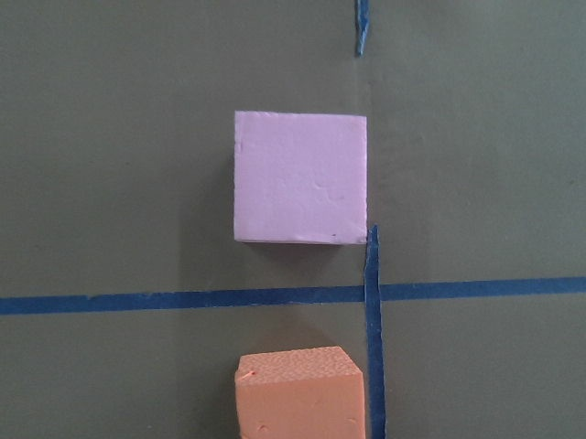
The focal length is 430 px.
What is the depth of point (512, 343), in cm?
25.7
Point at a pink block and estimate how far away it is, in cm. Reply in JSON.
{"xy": [299, 169], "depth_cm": 19.5}
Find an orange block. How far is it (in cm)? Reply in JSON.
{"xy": [304, 393], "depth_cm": 19.5}
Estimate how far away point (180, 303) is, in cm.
24.4
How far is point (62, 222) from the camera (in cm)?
24.1
